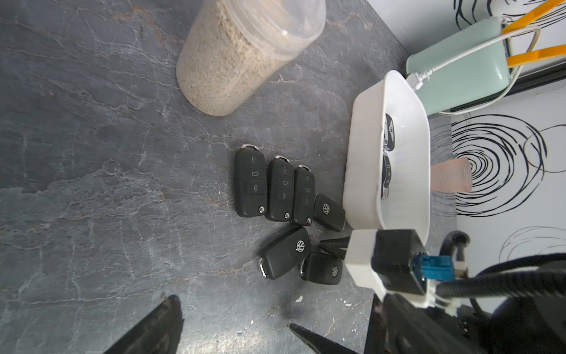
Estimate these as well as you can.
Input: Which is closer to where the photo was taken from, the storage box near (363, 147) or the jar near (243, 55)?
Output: The jar.
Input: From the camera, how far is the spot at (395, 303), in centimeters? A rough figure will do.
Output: About 9 centimeters.
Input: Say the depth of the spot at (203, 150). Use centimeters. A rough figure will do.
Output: About 20 centimeters.
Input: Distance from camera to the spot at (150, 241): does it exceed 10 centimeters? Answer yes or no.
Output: Yes.
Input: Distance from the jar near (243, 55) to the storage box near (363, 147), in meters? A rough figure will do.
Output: About 0.22 meters.
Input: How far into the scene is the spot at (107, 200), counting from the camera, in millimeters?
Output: About 155 millimeters.
